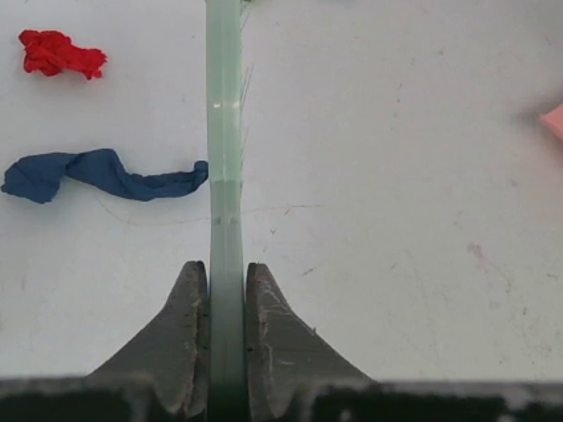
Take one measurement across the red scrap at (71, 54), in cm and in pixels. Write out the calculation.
Actual size: about 6.4 cm
Edge pixels: (24, 51), (106, 57)
Apparent size = sqrt((106 - 24)^2 + (57 - 51)^2) = 82 px
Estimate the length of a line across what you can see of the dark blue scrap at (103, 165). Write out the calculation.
Actual size: about 3.0 cm
Edge pixels: (103, 149), (104, 191)
Apparent size = sqrt((104 - 103)^2 + (191 - 149)^2) = 42 px
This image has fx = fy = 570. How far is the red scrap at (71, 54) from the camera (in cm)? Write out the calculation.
Depth = focal length * actual size / apparent size = 570 * 6.4 / 82 = 44.5 cm
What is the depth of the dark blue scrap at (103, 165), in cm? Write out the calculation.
Depth = focal length * actual size / apparent size = 570 * 3.0 / 42 = 40.7 cm
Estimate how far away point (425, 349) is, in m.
0.37
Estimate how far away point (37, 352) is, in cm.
35.7
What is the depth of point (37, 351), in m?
0.36
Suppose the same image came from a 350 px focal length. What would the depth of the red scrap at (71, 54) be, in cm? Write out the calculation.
Depth = focal length * actual size / apparent size = 350 * 6.4 / 82 = 27.3 cm
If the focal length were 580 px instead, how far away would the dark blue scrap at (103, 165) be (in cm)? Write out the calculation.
Depth = focal length * actual size / apparent size = 580 * 3.0 / 42 = 41.4 cm
